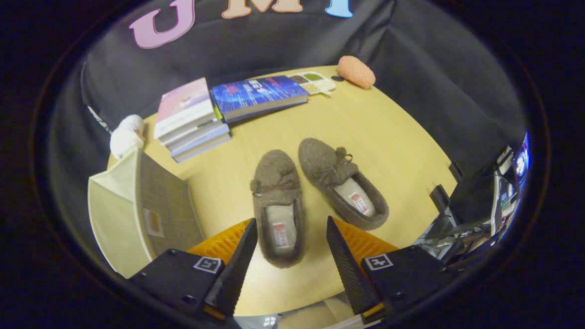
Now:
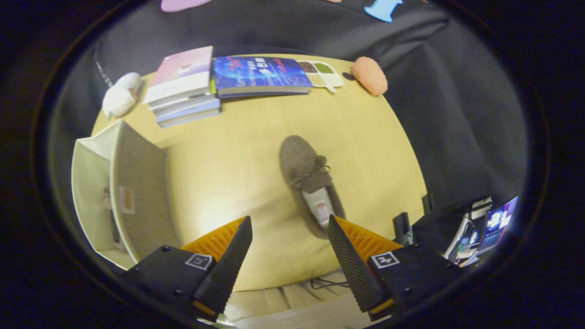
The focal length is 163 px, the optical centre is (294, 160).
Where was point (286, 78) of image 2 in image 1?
[283, 92]
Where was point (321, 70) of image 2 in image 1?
[311, 79]
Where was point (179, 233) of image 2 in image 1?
hidden
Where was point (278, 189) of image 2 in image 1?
[307, 191]
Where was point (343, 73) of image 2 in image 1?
[332, 76]
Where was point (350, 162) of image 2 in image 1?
[369, 153]
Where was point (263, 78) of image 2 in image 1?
[262, 96]
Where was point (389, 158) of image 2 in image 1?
[404, 140]
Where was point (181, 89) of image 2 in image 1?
[188, 119]
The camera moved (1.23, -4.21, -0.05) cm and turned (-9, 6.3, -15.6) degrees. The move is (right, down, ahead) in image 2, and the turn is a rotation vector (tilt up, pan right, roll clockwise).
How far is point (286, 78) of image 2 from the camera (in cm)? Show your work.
In image 1: (283, 92)
Lens distortion: too large to triangulate
Depth by eye: about 40.0 cm
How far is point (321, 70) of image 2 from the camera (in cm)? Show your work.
In image 1: (311, 79)
Lens distortion: too large to triangulate
Depth by eye: about 51.7 cm
